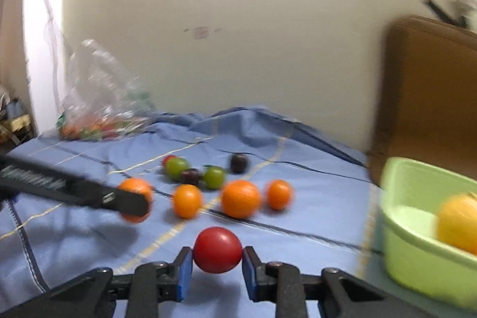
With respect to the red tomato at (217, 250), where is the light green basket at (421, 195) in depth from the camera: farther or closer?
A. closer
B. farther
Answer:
B. farther
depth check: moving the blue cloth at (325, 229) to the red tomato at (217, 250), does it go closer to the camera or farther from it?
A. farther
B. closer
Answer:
B. closer
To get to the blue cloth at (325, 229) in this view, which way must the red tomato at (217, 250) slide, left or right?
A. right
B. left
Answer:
A. right
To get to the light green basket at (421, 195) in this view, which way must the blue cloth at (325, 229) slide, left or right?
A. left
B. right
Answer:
B. right
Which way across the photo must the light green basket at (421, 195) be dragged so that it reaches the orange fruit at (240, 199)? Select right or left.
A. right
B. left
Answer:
B. left
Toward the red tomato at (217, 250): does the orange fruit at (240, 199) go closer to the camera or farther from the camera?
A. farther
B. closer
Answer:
B. closer
